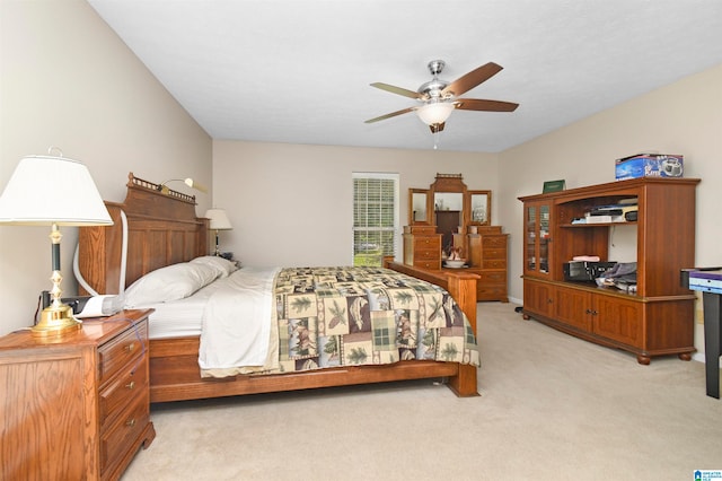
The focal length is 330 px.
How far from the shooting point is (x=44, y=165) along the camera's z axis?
4.26 feet

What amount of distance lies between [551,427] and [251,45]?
3389mm

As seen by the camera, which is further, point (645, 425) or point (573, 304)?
point (573, 304)

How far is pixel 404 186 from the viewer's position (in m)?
5.72

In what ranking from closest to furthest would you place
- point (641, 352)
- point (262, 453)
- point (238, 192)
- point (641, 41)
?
point (262, 453)
point (641, 41)
point (641, 352)
point (238, 192)

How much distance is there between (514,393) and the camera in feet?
8.05

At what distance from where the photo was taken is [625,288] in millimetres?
3260

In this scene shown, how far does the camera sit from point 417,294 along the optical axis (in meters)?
2.42

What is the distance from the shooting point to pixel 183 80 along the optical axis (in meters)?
3.17

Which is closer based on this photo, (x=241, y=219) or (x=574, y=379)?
(x=574, y=379)

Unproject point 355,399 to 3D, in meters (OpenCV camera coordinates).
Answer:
(-0.04, 1.14, 2.38)

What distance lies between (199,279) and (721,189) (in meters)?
4.56

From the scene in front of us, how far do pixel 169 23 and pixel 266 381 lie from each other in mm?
2571

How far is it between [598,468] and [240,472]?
70.6 inches

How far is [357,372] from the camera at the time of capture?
2346mm

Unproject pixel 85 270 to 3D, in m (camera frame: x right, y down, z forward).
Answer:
(-1.70, 0.18, 2.03)

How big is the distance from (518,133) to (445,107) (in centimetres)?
286

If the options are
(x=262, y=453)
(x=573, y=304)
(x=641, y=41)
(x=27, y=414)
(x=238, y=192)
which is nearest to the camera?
(x=27, y=414)

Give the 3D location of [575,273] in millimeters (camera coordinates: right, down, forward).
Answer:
(2600, 403, 3996)

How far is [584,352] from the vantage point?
3.31 metres

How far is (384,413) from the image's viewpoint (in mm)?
2182

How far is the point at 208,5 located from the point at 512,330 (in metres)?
4.32

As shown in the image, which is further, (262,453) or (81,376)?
(262,453)
